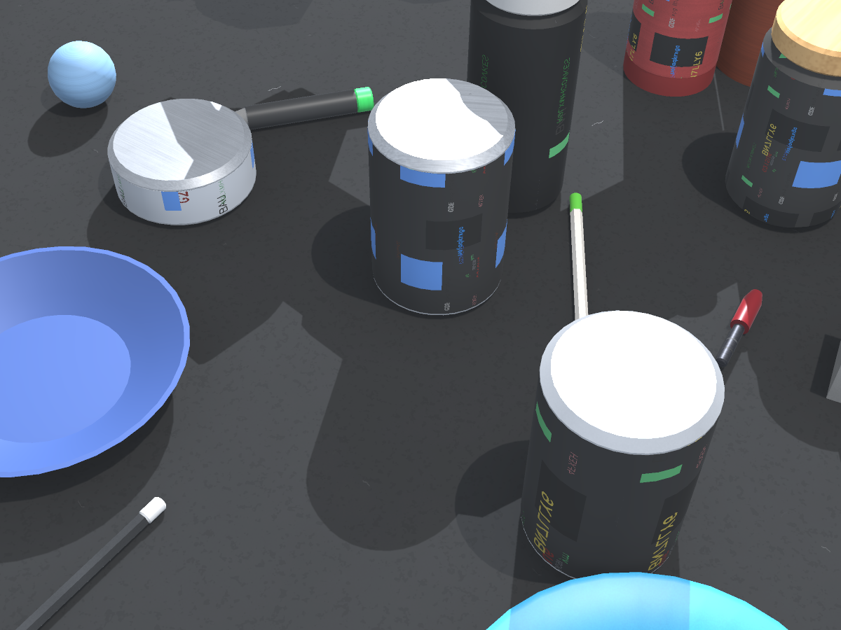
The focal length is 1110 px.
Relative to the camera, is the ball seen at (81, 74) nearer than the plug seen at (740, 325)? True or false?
false
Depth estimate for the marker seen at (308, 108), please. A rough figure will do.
28 inches
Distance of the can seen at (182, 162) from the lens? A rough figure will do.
25 inches
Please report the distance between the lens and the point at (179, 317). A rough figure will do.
23 inches
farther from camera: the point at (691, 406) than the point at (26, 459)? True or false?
false
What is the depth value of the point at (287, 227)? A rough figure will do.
26 inches
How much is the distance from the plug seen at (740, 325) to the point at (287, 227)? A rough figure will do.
10 inches
